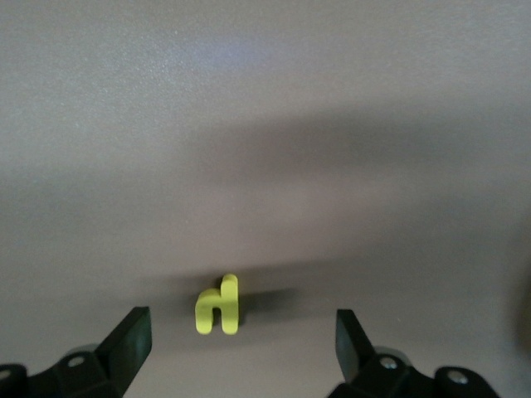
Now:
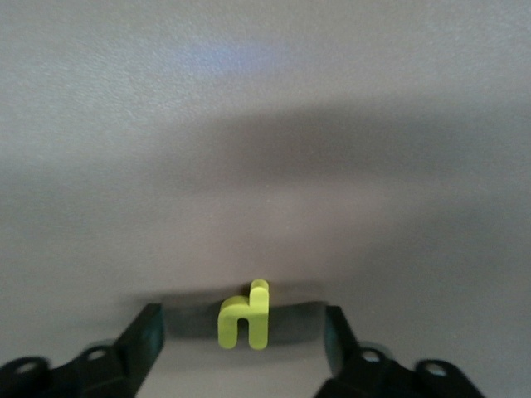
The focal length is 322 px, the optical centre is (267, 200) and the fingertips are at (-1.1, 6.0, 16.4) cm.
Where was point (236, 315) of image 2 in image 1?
[210, 305]
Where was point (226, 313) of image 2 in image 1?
[201, 303]
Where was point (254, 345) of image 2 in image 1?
[226, 330]
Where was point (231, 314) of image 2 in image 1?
[206, 304]
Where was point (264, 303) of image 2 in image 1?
[234, 294]
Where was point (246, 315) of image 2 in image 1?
[219, 305]
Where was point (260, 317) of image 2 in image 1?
[231, 307]
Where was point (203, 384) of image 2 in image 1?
[186, 364]
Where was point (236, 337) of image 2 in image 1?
[211, 324]
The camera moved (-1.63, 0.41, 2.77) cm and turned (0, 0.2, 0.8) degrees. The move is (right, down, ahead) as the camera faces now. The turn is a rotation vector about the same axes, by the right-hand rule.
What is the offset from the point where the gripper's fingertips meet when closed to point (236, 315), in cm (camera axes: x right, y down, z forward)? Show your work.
Match in image 1: (210, 305)
Lens distortion: small
Without the rotation = (210, 305) rotated by (0, -0.2, -0.8) degrees = (210, 306)
Parallax in x = 210 - 236 = -26 px
Pixels from centre = 210 - 267 = -57 px
Depth = (focal length * move right - pixels from centre * move ahead) / parallax = (322 * (-1.63) - (-57) * 2.77) / (-26) = (-524.86 - (-157.89)) / (-26) = -366.97 / (-26) = 14.1 cm
Right of the camera = (x - centre x) * depth / focal length = (236 - 267) * 14.1 / 322 = -1.4 cm
Down from the camera = (y - centre y) * depth / focal length = (315 - 200) * 14.1 / 322 = 5.0 cm
From the fingertips = (right, down, depth) - fingertips = (-1.4, 5.0, 14.1) - (-1.1, 6.0, 16.4) = (-0.3, -1.0, -2.3) cm
Is that point where the fingertips would close? maybe
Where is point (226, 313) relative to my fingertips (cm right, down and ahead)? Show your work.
Match in image 1: (201, 303)
Lens distortion: small
Without the rotation = (201, 303) rotated by (0, -0.2, -0.8) degrees = (201, 304)
Parallax in x = 201 - 226 = -25 px
Pixels from centre = 201 - 267 = -66 px
Depth = (focal length * move right - pixels from centre * move ahead) / parallax = (322 * (-1.63) - (-66) * 2.77) / (-25) = (-524.86 - (-182.82)) / (-25) = -342.04 / (-25) = 13.7 cm
Right of the camera = (x - centre x) * depth / focal length = (226 - 267) * 13.7 / 322 = -1.7 cm
Down from the camera = (y - centre y) * depth / focal length = (313 - 200) * 13.7 / 322 = 4.8 cm
From the fingertips = (right, down, depth) - fingertips = (-1.7, 4.8, 13.7) - (-1.1, 6.0, 16.4) = (-0.6, -1.2, -2.7) cm
Is that point where the fingertips would close? maybe
